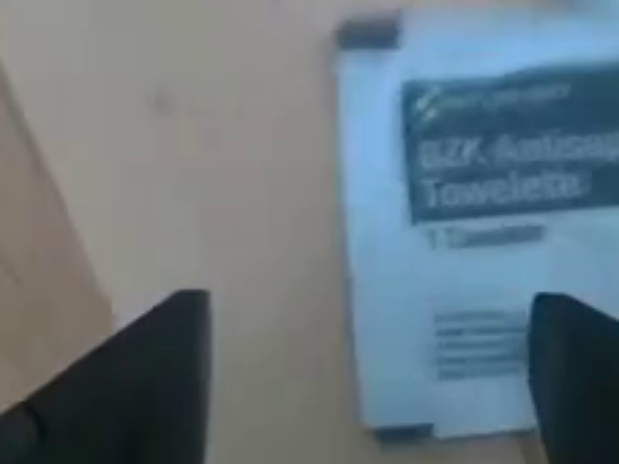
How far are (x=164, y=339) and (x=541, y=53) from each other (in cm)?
6.7

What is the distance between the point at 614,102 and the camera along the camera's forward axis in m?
0.119

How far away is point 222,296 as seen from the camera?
126 mm

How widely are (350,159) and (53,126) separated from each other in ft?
0.152

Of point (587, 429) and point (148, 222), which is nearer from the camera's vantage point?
point (587, 429)

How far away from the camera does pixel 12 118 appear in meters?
0.135

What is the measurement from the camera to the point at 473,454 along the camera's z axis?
0.118m

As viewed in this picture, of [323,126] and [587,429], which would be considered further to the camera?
[323,126]

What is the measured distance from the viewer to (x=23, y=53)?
13.6cm

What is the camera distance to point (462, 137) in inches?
4.81

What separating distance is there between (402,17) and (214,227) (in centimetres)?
4.1

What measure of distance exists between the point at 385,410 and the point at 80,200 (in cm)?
5.4

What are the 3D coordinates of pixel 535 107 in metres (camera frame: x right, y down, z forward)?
(0.031, -0.017, 0.121)

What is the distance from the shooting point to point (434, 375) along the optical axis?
0.392ft

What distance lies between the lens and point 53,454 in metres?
0.066

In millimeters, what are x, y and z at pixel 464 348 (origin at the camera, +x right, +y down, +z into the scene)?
(21, 15, 119)

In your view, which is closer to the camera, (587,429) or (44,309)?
(587,429)

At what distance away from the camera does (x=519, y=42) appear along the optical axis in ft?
0.403

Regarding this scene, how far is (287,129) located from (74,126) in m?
0.033

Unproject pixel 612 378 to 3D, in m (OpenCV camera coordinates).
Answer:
(0.029, 0.014, 0.085)

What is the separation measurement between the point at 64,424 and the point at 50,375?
6.2 centimetres
